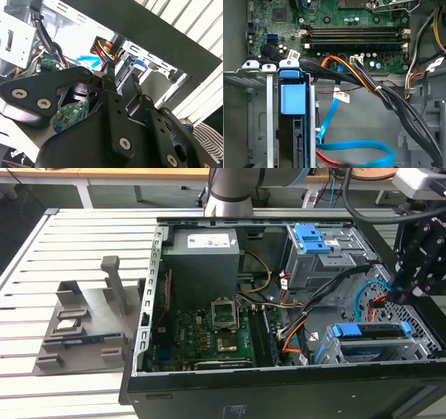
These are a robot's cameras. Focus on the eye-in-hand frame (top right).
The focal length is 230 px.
<question>distance from camera to the disk at pixel <293, 154>?
1) 0.194 m
2) 0.112 m</question>
<answer>1) 0.194 m</answer>
<question>How far back from the lens is the spot at pixel <337, 80>?
1) 0.299 m
2) 0.902 m
3) 0.520 m</question>
<answer>1) 0.299 m</answer>
<question>Estimate the distance from the camera to the spot at pixel <289, 16>.
1) 0.539 m
2) 0.344 m</question>
<answer>2) 0.344 m</answer>
